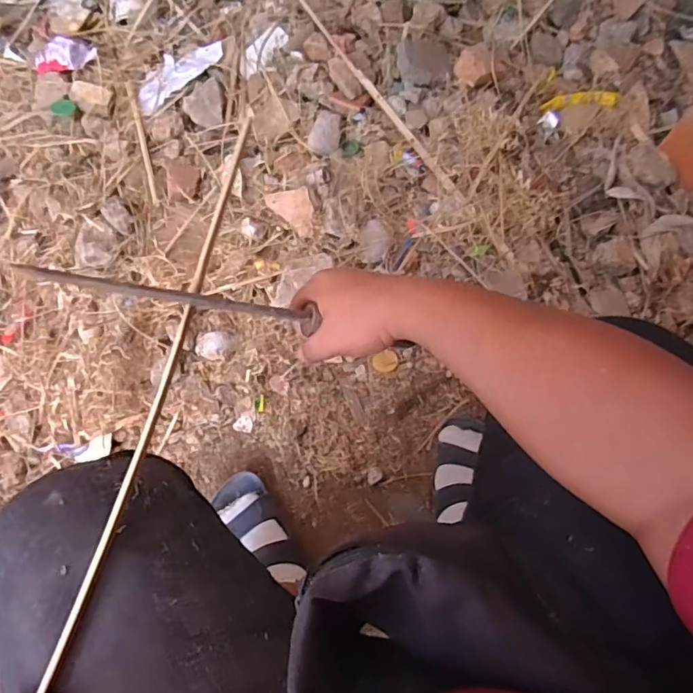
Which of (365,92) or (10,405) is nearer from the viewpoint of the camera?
(10,405)

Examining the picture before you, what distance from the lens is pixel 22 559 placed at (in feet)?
1.147

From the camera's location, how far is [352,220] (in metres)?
0.817

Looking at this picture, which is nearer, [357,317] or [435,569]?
[435,569]

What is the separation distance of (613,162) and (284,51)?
59.0cm

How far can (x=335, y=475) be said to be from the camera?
775 millimetres

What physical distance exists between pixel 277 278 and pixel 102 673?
0.591 metres

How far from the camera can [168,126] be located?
0.901 meters

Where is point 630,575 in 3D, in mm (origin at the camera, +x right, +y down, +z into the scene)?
(182, 147, 332)

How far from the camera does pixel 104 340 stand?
0.800 meters

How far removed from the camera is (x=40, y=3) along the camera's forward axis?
38.83 inches

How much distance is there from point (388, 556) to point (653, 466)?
155 millimetres

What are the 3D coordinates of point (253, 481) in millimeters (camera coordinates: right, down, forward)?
(-137, 198, 762)

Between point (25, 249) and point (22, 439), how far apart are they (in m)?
0.311

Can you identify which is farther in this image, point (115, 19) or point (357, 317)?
point (115, 19)

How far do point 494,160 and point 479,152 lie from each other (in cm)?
2.8

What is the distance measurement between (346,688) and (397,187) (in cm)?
70.4

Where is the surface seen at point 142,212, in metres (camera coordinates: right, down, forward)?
(-0.342, -0.225, 0.869)

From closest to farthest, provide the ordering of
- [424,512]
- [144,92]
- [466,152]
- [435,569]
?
[435,569], [424,512], [466,152], [144,92]

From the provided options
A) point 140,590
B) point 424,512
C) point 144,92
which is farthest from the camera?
point 144,92

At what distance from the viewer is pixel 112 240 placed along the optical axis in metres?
0.851

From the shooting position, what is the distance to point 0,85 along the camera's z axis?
0.951 meters

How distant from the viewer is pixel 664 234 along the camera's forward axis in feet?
2.579
